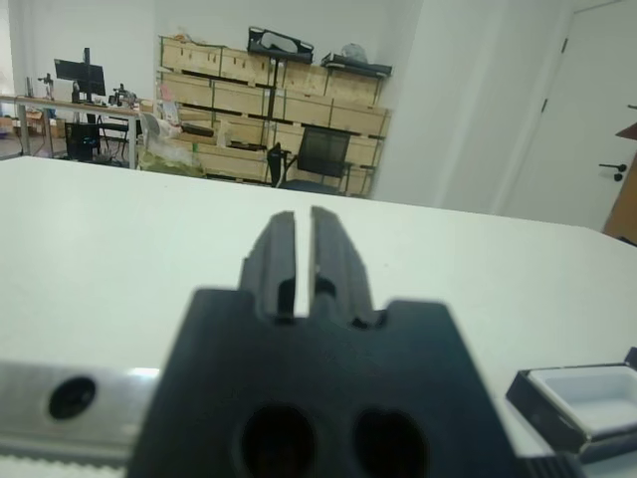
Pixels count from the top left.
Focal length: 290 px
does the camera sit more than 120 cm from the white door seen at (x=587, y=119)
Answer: Yes
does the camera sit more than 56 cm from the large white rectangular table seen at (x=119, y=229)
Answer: No
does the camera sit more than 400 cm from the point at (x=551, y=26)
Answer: No
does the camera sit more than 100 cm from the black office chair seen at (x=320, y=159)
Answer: Yes
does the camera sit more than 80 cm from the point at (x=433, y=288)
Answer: No
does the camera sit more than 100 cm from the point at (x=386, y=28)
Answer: Yes
